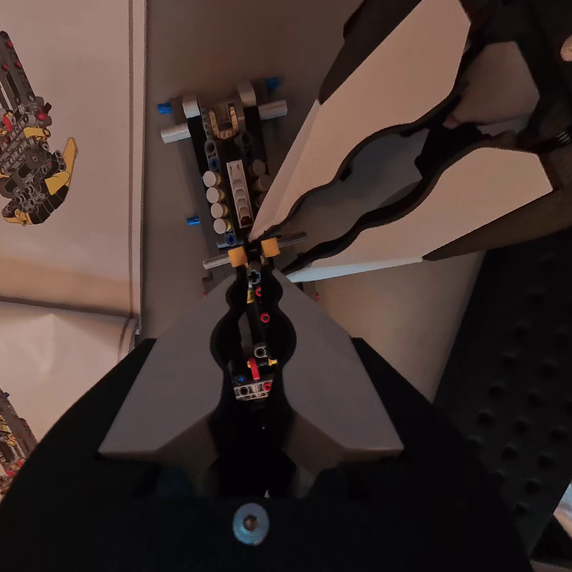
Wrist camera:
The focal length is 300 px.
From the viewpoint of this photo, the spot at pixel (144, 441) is 0.06 m away.
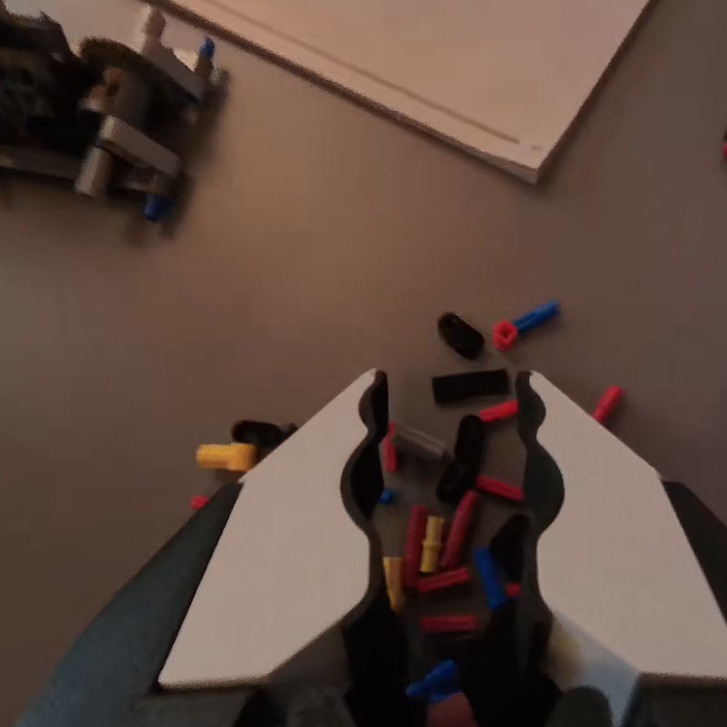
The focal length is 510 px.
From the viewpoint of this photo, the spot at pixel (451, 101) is 0.19 m away.
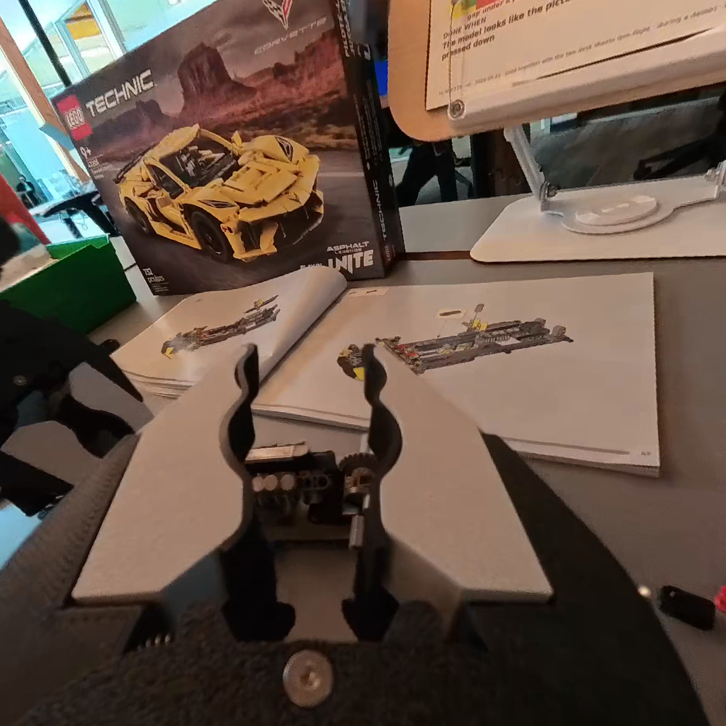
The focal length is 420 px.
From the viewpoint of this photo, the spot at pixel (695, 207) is 0.41 m away.
